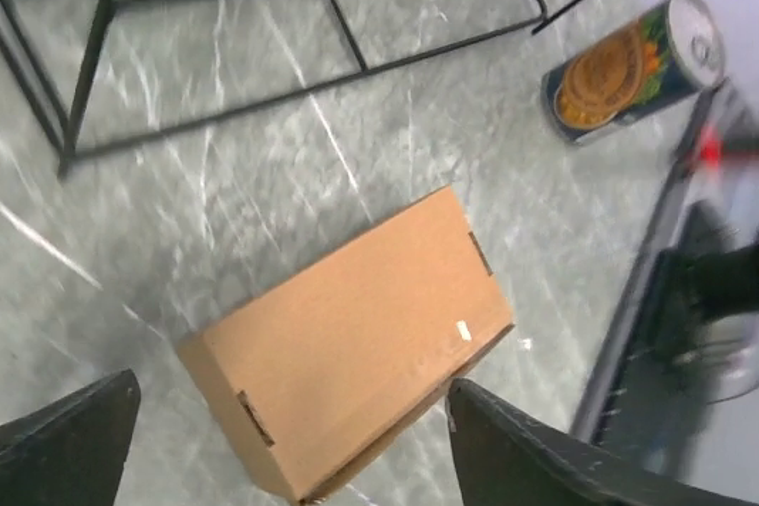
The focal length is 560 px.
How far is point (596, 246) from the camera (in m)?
0.487
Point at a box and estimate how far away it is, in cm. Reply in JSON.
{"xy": [350, 341], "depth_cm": 28.7}
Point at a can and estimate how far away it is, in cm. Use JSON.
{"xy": [634, 64], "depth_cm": 40.7}
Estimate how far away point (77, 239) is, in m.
0.281
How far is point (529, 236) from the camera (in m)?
0.446
